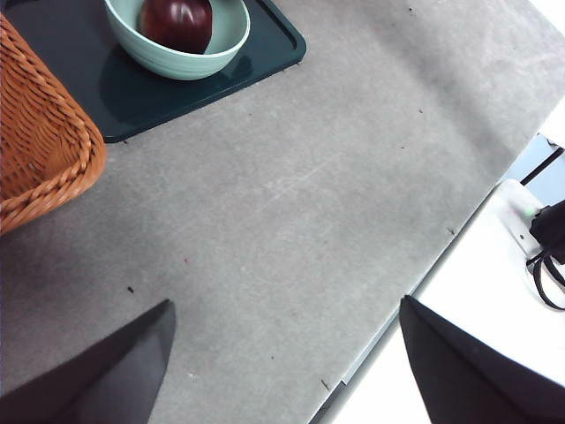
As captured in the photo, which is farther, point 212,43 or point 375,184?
point 375,184

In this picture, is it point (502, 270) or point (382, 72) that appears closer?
point (502, 270)

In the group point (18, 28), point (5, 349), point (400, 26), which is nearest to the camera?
point (5, 349)

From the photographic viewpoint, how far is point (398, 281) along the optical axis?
1.221 feet

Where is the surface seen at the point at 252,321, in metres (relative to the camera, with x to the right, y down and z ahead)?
(-0.027, 0.083, 0.303)

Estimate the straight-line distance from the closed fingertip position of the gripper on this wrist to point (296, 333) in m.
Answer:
0.200

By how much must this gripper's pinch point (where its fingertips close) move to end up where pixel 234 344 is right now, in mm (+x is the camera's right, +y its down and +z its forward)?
(-41, 66, 167)

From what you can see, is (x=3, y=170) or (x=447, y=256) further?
(x=447, y=256)

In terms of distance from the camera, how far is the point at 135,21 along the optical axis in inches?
14.08

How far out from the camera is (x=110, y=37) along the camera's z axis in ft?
1.181

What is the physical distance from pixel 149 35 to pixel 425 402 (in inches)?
13.60

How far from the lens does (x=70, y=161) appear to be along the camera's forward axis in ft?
0.822

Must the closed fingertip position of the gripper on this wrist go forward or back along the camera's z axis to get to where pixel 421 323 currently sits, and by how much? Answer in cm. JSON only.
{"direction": "back", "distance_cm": 2.1}

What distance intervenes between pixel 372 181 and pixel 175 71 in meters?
0.215

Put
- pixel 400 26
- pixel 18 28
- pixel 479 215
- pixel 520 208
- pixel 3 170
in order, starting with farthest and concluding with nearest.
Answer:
pixel 400 26 → pixel 520 208 → pixel 479 215 → pixel 18 28 → pixel 3 170

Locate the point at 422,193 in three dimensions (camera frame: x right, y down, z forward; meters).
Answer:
(0.144, -0.020, 0.434)

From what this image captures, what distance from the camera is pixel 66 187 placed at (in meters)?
0.230

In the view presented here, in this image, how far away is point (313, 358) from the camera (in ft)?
1.014

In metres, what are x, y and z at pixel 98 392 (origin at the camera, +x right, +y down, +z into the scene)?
(-0.039, 0.037, 0.082)

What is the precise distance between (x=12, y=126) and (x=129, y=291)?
13.9cm

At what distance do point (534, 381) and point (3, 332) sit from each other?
27.6 centimetres

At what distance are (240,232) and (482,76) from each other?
46.5cm

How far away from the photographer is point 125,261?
28.6 cm

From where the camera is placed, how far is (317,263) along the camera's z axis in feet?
1.137

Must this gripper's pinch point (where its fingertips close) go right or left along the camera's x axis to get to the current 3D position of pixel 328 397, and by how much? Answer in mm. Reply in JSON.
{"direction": "right", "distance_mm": 29}

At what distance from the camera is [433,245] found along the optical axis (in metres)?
0.408

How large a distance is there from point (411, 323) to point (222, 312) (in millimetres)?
209
